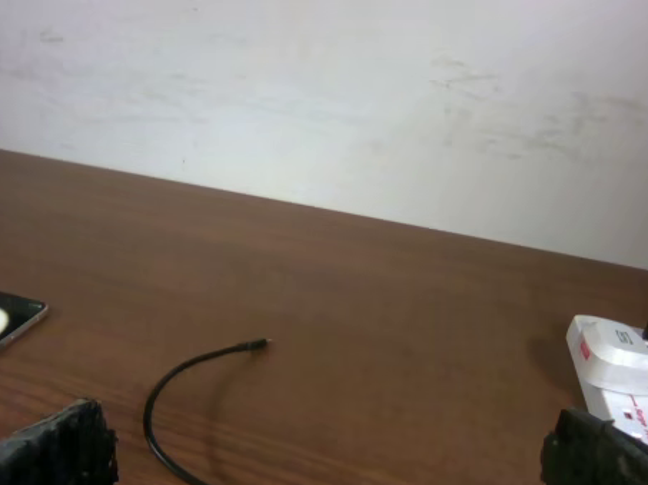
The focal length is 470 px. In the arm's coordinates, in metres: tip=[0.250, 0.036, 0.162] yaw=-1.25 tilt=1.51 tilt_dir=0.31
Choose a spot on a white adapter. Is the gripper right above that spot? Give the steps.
White adapter: at (631, 369)
Where the gripper would land: below the picture
Error right in the picture ≈ 0.222 m
Error up in the picture ≈ 0.184 m
Picture right, in the arm's axes = (cos(yaw), sin(yaw)) = (cos(-1.25), sin(-1.25)) = (0.315, -0.949)
Picture up, in the arm's axes = (-sin(yaw), cos(yaw)) = (0.949, 0.315)
Move = error right · picture right + error up · picture up = 0.222 · (0.315, -0.949) + 0.184 · (0.949, 0.315) = (0.245, -0.153) m
New position = tip + move = (0.250, 0.036) + (0.245, -0.153) = (0.495, -0.117) m
Length of the move = √(0.245² + (-0.153)²) = 0.289 m
Lined up (within 0.02 m)? 0.289 ≥ 0.02, so no
